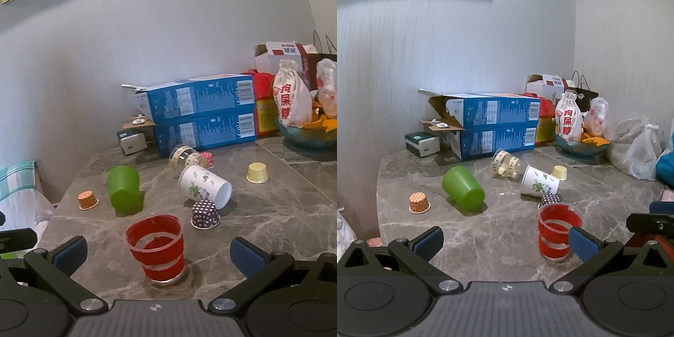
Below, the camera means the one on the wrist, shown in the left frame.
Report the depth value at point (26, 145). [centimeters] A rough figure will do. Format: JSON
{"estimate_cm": 87}
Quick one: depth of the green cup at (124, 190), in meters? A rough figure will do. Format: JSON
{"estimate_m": 0.43}
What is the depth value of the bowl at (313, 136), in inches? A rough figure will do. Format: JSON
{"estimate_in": 18}
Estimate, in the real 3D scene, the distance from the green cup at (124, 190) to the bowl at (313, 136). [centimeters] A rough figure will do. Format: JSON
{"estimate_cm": 46}
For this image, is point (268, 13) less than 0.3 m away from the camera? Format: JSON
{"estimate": false}
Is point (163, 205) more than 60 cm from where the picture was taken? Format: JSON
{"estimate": false}
